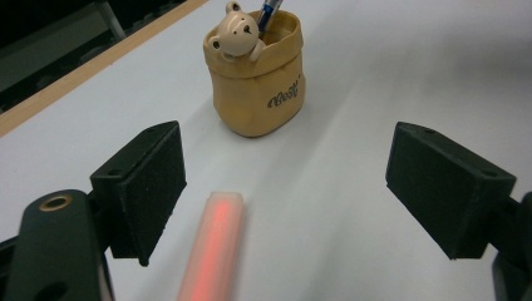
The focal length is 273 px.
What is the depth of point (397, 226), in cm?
17.2
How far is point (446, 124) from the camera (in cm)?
22.0
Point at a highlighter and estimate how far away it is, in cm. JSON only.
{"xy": [215, 251], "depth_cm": 16.4}
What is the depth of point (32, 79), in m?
1.724
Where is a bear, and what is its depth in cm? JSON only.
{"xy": [235, 32], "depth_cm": 17.0}
